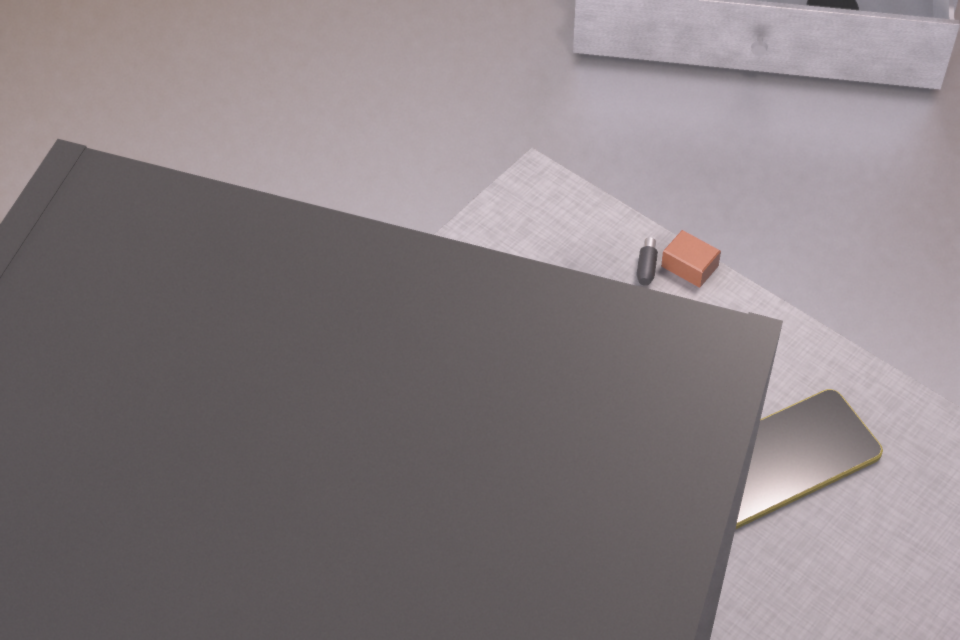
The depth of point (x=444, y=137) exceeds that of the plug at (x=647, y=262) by 1.24 m.
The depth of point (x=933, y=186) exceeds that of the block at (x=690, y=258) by 1.17 m.
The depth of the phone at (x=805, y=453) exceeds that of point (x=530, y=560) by 0.75 m.
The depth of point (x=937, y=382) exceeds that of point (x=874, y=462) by 1.05 m.
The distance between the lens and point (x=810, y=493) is 1.31 m.
